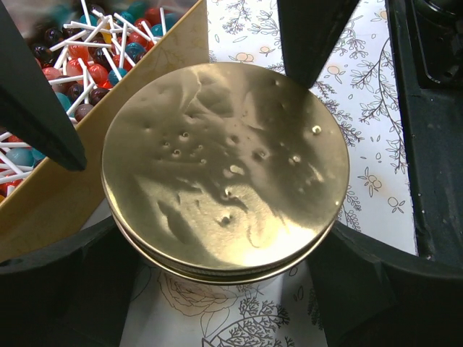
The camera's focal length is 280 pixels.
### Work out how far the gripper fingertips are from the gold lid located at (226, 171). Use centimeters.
6.4

